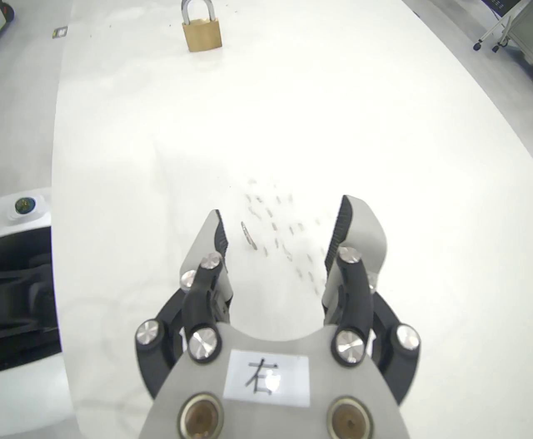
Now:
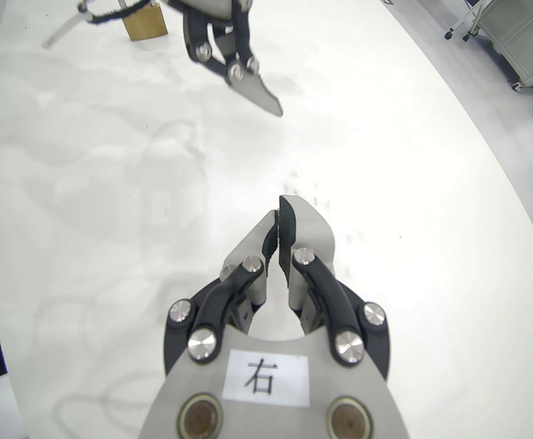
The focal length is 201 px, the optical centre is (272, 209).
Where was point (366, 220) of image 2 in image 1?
[415, 221]
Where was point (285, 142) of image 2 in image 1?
[334, 144]
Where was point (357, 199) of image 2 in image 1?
[406, 200]
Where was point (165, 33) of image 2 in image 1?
[220, 45]
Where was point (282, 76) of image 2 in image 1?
[328, 84]
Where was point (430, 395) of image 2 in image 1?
[479, 398]
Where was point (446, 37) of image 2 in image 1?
[475, 48]
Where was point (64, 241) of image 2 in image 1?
[130, 228]
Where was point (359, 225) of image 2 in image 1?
[408, 225]
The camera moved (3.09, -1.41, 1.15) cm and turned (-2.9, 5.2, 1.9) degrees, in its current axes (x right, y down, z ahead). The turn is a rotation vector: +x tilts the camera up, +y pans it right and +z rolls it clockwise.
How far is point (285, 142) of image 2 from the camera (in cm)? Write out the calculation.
Same point in image 1: (334, 144)
Lens distortion: small
Corrected for the turn = (334, 144) rotated by (2.9, -5.2, -1.9) degrees = (313, 132)
Shift in x = 313 - 285 = 28 px
Pixels from centre = 313 - 272 = 41 px
Depth = (focal length * move right - pixels from centre * move ahead) / shift = (201 * 3.09 - 41 * 1.15) / 28 = (621.09 - 47.15) / 28 = 573.94 / 28 = 20.5 cm
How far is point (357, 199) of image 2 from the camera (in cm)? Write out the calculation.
Same point in image 1: (406, 200)
Lens distortion: small
Corrected for the turn = (406, 200) rotated by (2.9, -5.2, -1.9) degrees = (381, 187)
Shift in x = 381 - 357 = 24 px
Pixels from centre = 381 - 272 = 109 px
Depth = (focal length * move right - pixels from centre * move ahead) / shift = (201 * 3.09 - 109 * 1.15) / 24 = (621.09 - 125.35) / 24 = 495.74 / 24 = 20.7 cm
